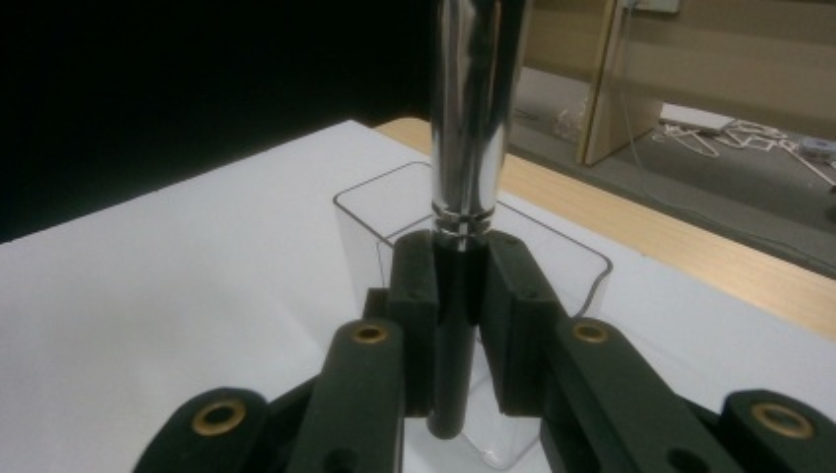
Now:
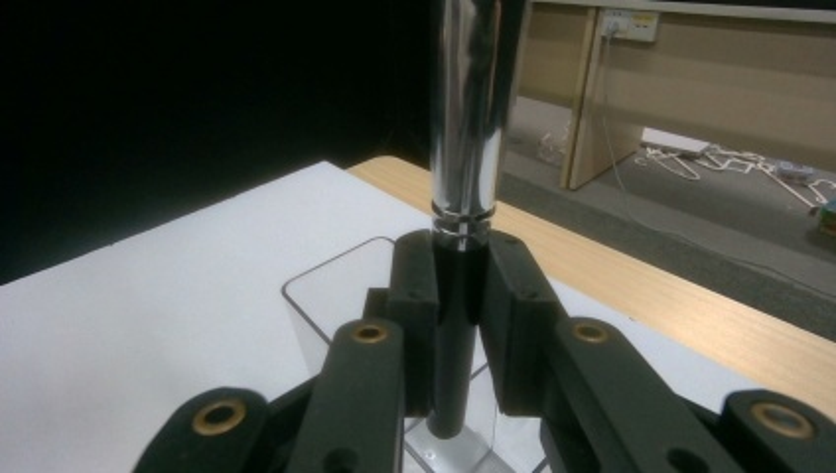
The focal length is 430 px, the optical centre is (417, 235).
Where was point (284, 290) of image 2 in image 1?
[336, 200]
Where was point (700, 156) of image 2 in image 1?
[720, 134]
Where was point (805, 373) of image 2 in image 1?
[805, 305]
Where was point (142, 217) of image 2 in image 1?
[183, 168]
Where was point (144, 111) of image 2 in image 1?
[186, 66]
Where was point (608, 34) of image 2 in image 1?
[629, 5]
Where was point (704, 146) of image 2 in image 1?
[725, 123]
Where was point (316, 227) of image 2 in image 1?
[346, 177]
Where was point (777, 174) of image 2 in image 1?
[800, 152]
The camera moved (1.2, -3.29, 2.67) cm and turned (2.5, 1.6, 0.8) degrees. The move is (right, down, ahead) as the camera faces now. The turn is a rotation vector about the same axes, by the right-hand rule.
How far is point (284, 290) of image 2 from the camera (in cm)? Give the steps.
Same point in image 1: (336, 200)
Lens distortion: small
Without the rotation = (336, 200) rotated by (-2.5, -1.6, -0.8) degrees = (323, 220)
Parallax in y = 220 − 290 = -70 px
Pixels from centre = 220 − 235 = -15 px
Depth = (focal length × move down − pixels from centre × move ahead) / parallax = (430 × (-3.29) − (-15) × 2.67) / (-70) = (-1414.7 − (-40.05)) / (-70) = -1374.65 / (-70) = 19.6 cm
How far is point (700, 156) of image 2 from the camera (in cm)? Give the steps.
Same point in image 1: (720, 134)
Lens distortion: small
Without the rotation = (720, 134) rotated by (-2.5, -1.6, -0.8) degrees = (698, 151)
Parallax in y = 151 − 156 = -5 px, too small to triangulate
Depth ≈ 202.0 cm
